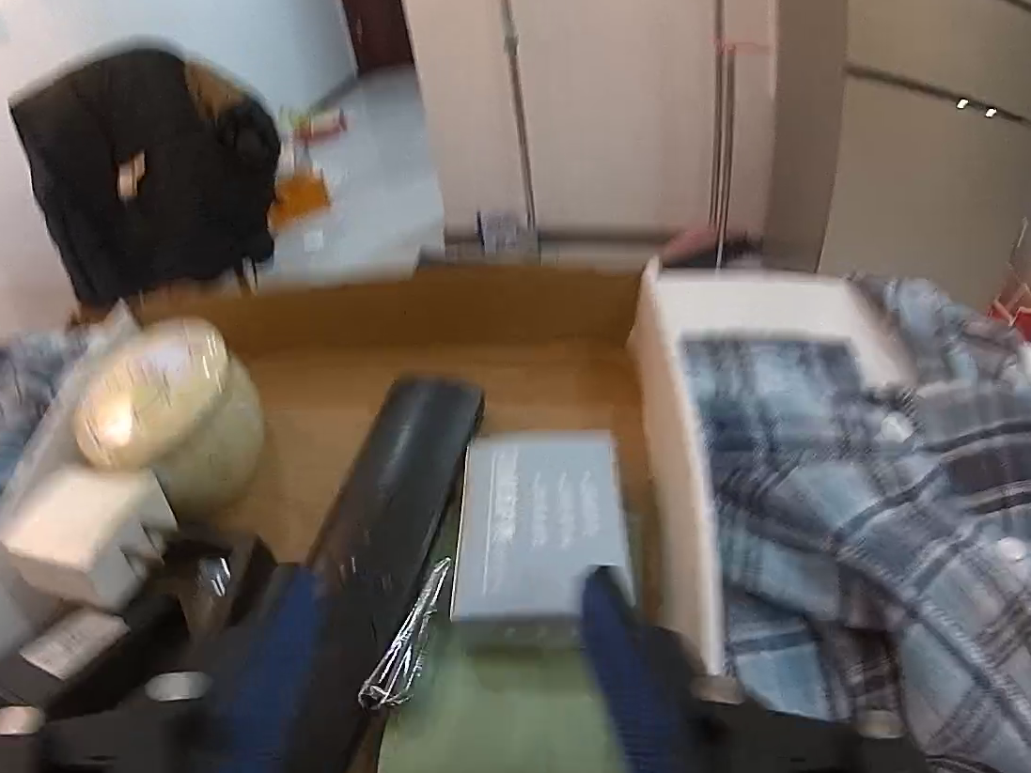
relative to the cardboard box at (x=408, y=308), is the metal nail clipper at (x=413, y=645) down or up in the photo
down
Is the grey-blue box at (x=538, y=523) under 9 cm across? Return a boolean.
true
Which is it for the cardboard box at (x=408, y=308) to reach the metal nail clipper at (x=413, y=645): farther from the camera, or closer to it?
closer
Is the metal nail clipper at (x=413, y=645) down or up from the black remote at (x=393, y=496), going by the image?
down
